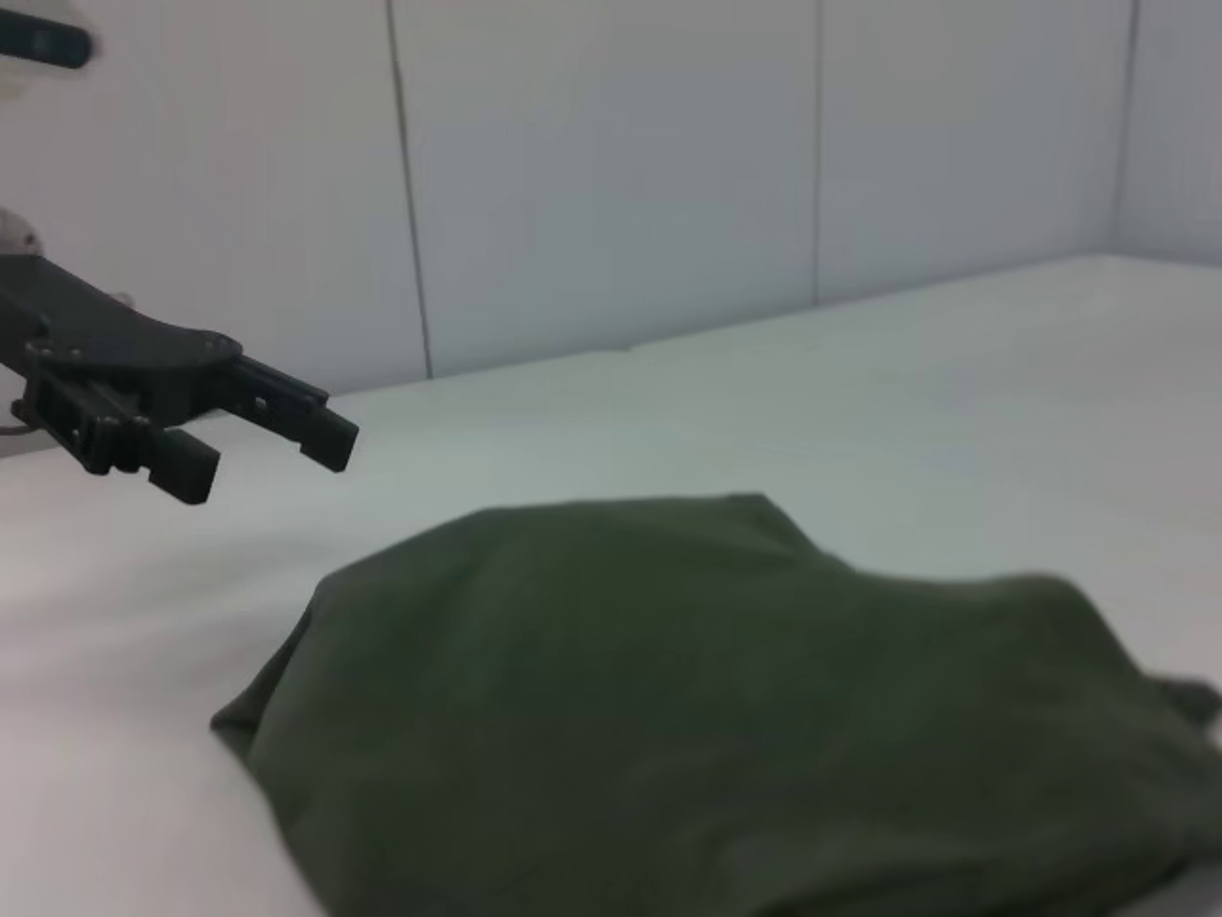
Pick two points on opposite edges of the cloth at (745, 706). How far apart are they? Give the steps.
True size ≈ 31.3 cm
Opposite edges: (226, 706), (1175, 706)
Apparent size = 1175 − 226 = 949 px
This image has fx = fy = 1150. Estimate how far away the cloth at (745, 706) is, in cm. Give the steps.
Depth = focal length × true size / apparent size = 1150 × 31.3 / 949 = 37.9 cm
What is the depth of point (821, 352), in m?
0.894
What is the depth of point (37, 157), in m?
0.736
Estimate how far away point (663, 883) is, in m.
0.301
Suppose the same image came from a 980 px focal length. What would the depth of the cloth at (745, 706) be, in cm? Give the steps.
Depth = focal length × true size / apparent size = 980 × 31.3 / 949 = 32.3 cm
